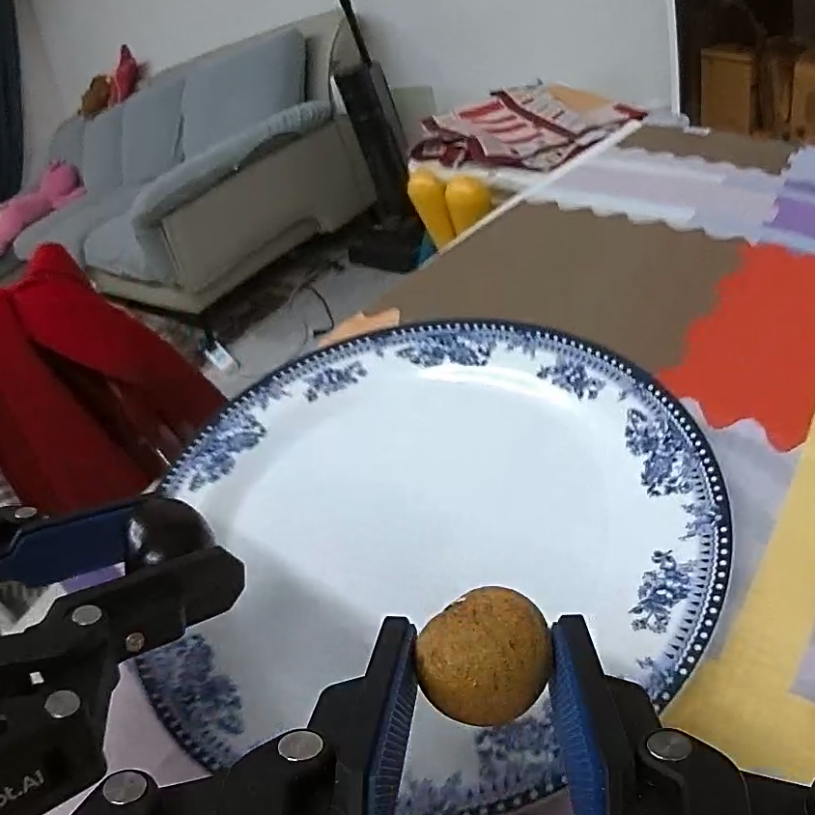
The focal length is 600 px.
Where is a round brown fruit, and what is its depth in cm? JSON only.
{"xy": [486, 657], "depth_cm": 10.7}
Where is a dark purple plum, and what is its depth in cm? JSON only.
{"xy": [167, 534], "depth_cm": 14.4}
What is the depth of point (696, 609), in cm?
16.3
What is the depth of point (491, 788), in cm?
13.6
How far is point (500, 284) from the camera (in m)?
0.323
